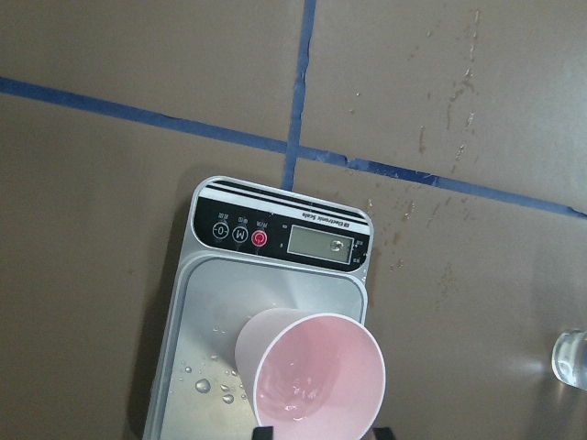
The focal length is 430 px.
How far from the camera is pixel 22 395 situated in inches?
10.94

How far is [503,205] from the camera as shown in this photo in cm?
42.5

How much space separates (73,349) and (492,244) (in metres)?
0.37

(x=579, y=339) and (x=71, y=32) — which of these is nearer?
(x=71, y=32)

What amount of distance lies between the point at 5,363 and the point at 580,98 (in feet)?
1.91

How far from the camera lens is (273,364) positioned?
28.8 centimetres

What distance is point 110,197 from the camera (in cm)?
29.7

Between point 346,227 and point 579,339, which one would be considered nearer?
point 346,227

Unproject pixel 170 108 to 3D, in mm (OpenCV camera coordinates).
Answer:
(-90, -83, 312)

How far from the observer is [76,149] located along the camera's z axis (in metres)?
0.29

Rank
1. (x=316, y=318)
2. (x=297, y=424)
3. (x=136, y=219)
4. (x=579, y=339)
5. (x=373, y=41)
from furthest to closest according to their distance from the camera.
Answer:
1. (x=579, y=339)
2. (x=373, y=41)
3. (x=136, y=219)
4. (x=297, y=424)
5. (x=316, y=318)

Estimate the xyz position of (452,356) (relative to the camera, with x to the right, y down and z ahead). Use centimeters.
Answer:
(15.0, 12.6, 40.2)

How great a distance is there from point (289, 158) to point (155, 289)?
144 millimetres

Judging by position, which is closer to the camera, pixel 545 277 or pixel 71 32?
pixel 71 32

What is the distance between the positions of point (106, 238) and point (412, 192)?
25.7cm

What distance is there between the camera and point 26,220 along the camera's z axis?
279mm

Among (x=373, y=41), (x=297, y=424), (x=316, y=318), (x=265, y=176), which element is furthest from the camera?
(x=373, y=41)

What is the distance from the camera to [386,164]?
0.38 metres

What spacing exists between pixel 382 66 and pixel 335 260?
0.583ft

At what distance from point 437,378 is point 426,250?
119 millimetres

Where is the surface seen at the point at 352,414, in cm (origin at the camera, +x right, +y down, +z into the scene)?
(3.5, 11.4, 25.3)

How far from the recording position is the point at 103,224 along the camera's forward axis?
0.29 meters

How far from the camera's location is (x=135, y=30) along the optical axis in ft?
0.99
